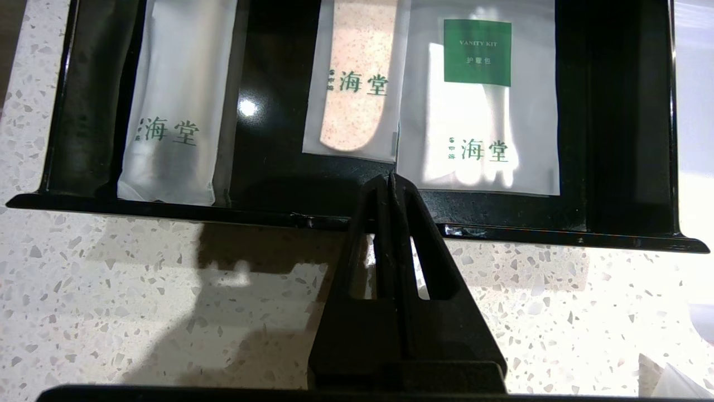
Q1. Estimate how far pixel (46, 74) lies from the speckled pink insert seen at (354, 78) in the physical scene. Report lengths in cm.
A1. Looks like 14.4 cm.

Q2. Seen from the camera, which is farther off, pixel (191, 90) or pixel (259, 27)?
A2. I'd go with pixel (259, 27).

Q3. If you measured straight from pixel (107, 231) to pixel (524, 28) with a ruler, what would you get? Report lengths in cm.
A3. It comes to 22.1 cm.

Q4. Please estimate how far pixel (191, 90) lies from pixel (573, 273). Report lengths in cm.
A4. Looks like 21.2 cm.

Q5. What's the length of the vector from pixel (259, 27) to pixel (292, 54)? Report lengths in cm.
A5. Roughly 2.2 cm in a straight line.

